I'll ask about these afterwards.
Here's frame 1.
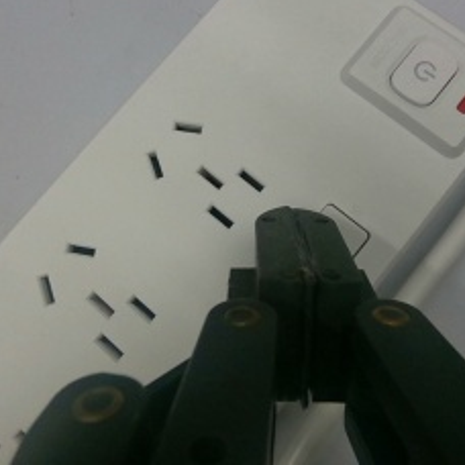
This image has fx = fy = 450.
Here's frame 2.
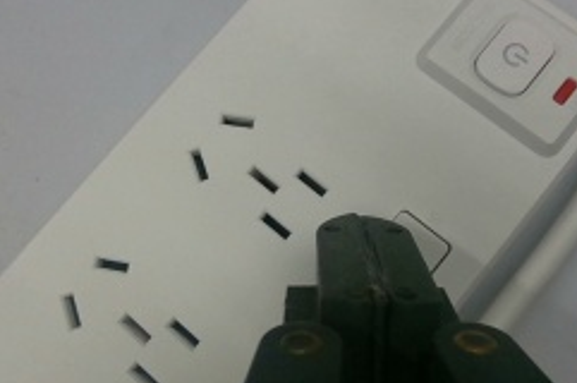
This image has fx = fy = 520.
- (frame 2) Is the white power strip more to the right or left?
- right
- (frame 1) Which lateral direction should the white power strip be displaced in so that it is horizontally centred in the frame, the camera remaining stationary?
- left
